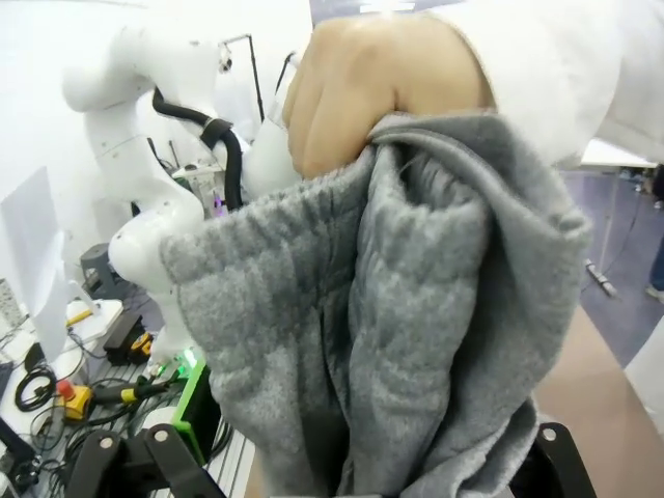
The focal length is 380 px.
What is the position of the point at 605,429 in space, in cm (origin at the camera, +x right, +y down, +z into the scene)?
(39.0, 24.3, 39.5)

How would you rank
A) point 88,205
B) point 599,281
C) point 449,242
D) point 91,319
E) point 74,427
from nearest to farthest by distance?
point 449,242
point 74,427
point 91,319
point 599,281
point 88,205

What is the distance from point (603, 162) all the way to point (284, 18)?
121.48 inches

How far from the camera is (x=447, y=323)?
73mm

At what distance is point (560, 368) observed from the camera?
0.52 meters

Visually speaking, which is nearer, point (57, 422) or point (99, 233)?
point (57, 422)

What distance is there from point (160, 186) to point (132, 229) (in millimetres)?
110

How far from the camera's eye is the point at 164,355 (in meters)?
0.78

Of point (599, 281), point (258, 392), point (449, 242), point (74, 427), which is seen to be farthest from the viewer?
point (599, 281)

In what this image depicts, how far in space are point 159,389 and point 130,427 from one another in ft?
0.36

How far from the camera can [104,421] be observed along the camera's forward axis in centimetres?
66.3

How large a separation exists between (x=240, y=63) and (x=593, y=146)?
7.668 feet

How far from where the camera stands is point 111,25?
2.68 m

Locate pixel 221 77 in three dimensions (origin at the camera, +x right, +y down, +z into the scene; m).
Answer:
(-0.776, -1.271, 2.348)

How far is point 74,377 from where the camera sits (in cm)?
76.2

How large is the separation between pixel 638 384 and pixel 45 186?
59.63 inches

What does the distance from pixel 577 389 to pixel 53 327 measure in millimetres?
1015

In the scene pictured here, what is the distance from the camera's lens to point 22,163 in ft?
6.84

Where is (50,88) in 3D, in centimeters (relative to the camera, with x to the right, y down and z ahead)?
(-229.7, -138.6, 221.1)

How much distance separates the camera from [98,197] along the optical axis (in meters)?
2.96

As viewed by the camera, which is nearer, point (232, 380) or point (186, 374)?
point (232, 380)

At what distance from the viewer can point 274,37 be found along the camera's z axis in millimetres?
3201
